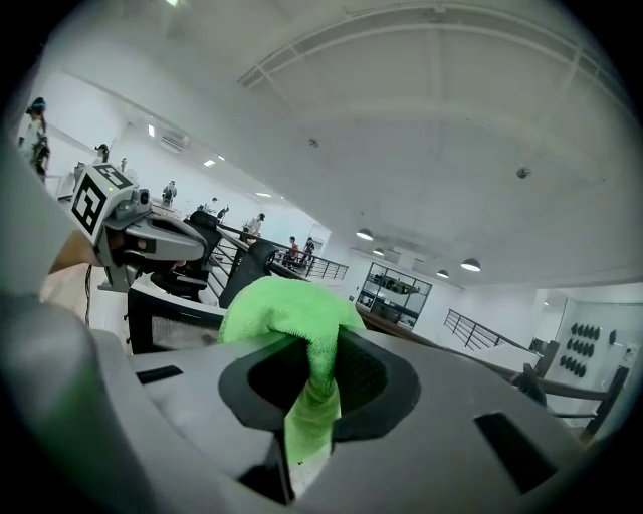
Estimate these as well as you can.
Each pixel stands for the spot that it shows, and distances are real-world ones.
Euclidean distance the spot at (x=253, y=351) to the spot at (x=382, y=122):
2.9 m
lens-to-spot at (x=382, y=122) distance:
1.9 m
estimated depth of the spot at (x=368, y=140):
2.3 m
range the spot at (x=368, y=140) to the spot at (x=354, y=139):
0.3 m
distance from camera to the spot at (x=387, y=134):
2.0 m
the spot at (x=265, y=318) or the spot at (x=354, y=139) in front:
The spot at (x=265, y=318)
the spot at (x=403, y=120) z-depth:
1.7 m
